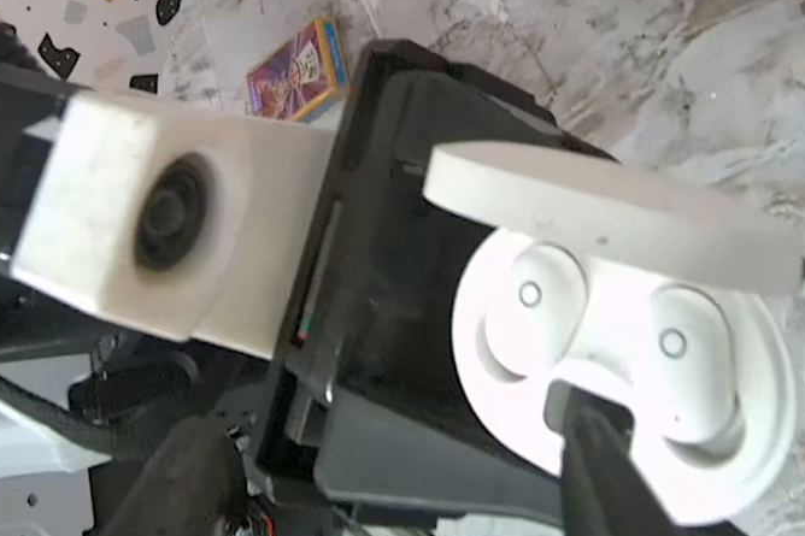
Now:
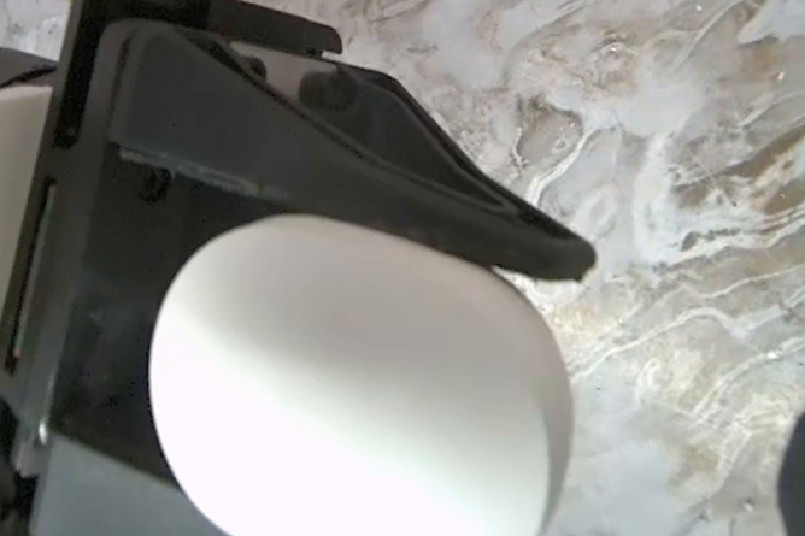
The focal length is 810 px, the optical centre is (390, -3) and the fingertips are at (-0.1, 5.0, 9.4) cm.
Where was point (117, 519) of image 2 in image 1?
[388, 461]
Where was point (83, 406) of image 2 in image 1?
[360, 375]
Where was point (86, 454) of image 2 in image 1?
[368, 407]
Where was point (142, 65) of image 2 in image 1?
[425, 100]
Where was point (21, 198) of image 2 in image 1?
[309, 213]
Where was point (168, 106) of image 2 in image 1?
[447, 129]
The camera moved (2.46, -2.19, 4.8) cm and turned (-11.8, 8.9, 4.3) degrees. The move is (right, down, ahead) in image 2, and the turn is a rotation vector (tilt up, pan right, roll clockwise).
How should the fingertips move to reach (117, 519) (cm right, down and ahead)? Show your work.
Same point in image 1: (388, 461)
Lens distortion: small
With the camera's turn undone = (388, 461) rotated by (11.8, -8.9, -4.3) degrees = (293, 267)
Disparity in y = 267 - 519 = -252 px
Pixels from centre = 267 - (-3) = 270 px
Depth = (focal length · move down - pixels from centre · move ahead) / disparity = (810 · (-2.19) - 270 · 4.8) / (-252) = (-1773.9 - 1296) / (-252) = -3069.9 / (-252) = 12.2 cm
Right of the camera ≈ -4.1 cm
Down from the camera ≈ 7.4 cm
Offset = (right, down, depth) - fingertips = (-4.1, 7.4, 12.2) - (-0.1, 5.0, 9.4) = (-4.0, 2.4, 2.8) cm
Is that point where the fingertips would close? no
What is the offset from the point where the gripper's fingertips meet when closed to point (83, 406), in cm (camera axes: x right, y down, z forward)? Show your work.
Same point in image 1: (360, 375)
Lens distortion: small
With the camera's turn undone = (360, 375) rotated by (11.8, -8.9, -4.3) degrees = (260, 197)
Disparity in y = 197 - 406 = -209 px
Pixels from centre = 197 - (-3) = 200 px
Depth = (focal length · move down - pixels from centre · move ahead) / disparity = (810 · (-2.19) - 200 · 4.8) / (-209) = (-1773.9 - 960) / (-209) = -2733.9 / (-209) = 13.1 cm
Right of the camera ≈ -5.0 cm
Down from the camera ≈ 6.2 cm
Offset = (right, down, depth) - fingertips = (-5.0, 6.2, 13.1) - (-0.1, 5.0, 9.4) = (-4.9, 1.2, 3.7) cm
Is that point where the fingertips would close? no
